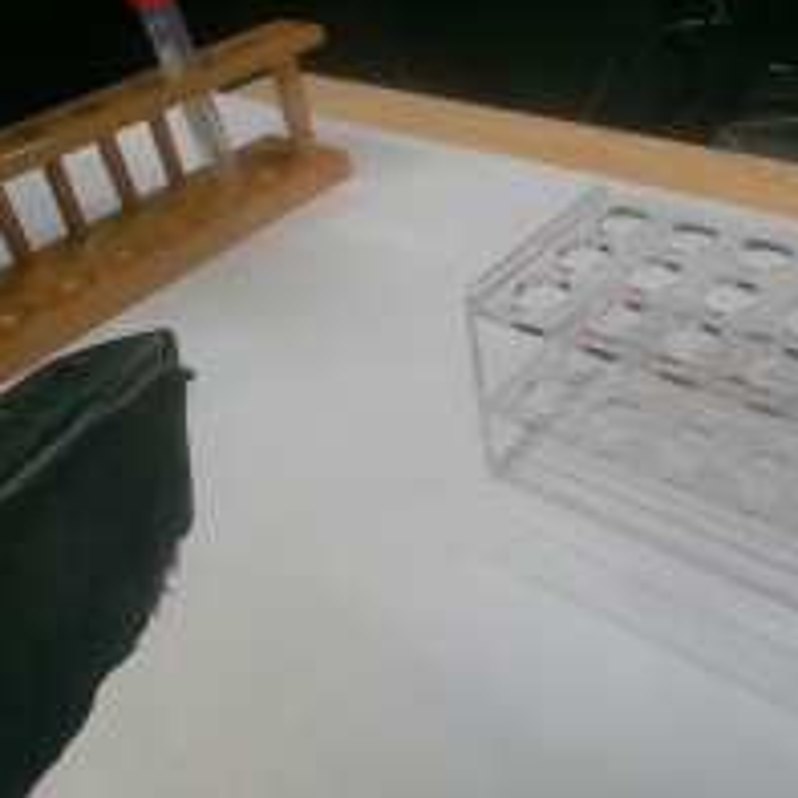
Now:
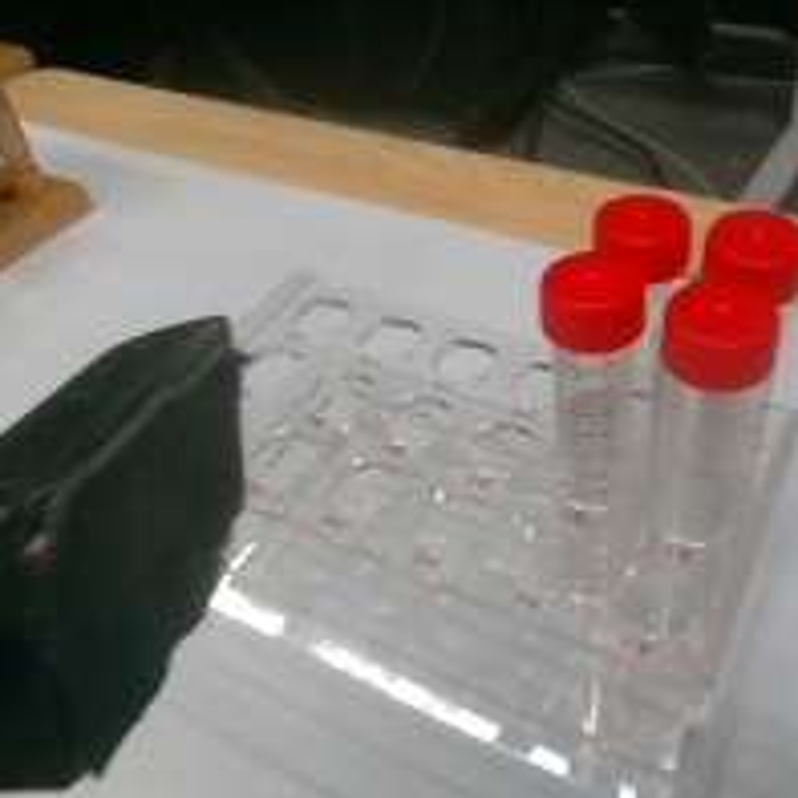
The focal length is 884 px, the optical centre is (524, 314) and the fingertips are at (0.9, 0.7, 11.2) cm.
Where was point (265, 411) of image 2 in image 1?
[582, 286]
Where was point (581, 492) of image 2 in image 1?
out of view
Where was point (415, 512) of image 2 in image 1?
[739, 360]
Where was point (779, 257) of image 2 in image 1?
out of view
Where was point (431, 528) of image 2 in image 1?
[753, 374]
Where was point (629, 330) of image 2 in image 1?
out of view
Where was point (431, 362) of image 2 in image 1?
[731, 256]
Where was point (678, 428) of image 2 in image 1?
out of view
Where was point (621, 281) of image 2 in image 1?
out of view
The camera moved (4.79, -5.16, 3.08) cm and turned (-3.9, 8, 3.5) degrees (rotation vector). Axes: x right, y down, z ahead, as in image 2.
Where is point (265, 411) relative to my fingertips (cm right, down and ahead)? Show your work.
In image 1: (582, 286)
Lens distortion: small
With the camera's turn undone = (582, 286) rotated by (3.9, -8, -3.5) degrees = (455, 226)
Parallax in x = 455 - 265 = 190 px
Pixels from centre = 455 - 524 = -69 px
Depth = (focal length * move right - pixels from centre * move ahead) / parallax = (884 * 4.79 - (-69) * 3.08) / 190 = (4234.36 - (-212.52)) / 190 = 4446.88 / 190 = 23.4 cm
Right of the camera = (x - centre x) * depth / focal length = (265 - 524) * 23.4 / 884 = -6.9 cm
Down from the camera = (y - centre y) * depth / focal length = (411 - 314) * 23.4 / 884 = 2.6 cm
From the fingertips = (right, down, depth) - fingertips = (-6.9, 2.6, 23.4) - (0.9, 0.7, 11.2) = (-7.8, 1.9, 12.2) cm
Would the fingertips close on that exact spot? no
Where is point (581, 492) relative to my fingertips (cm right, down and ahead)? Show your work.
In image 1: out of view, so can't triangulate
Depth by eye: about 19.7 cm
Right of the camera = (x - centre x) * depth / focal length = (581 - 524) * 19.7 / 884 = 1.3 cm
Down from the camera = (y - centre y) * depth / focal length = (492 - 314) * 19.7 / 884 = 4.0 cm
From the fingertips = (right, down, depth) - fingertips = (1.3, 4.0, 19.7) - (0.9, 0.7, 11.2) = (0.4, 3.3, 8.5) cm
Would the fingertips close on that exact spot? no
